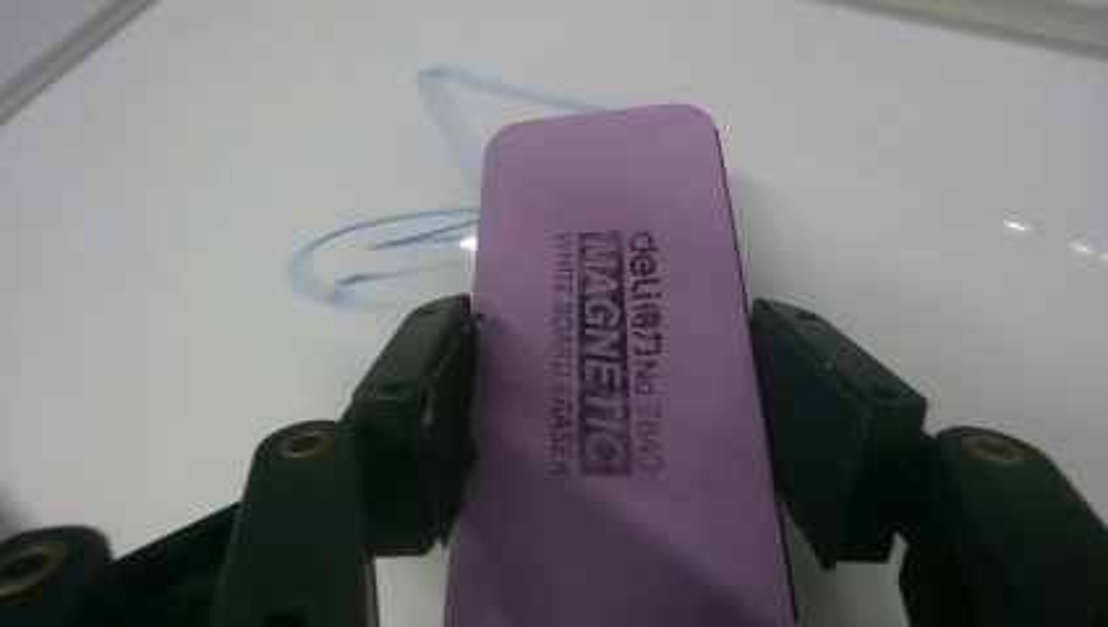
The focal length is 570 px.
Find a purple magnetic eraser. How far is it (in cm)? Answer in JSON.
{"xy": [618, 529], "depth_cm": 7.7}
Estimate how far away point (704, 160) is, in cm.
9.9
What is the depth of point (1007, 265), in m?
0.125
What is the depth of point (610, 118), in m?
0.106
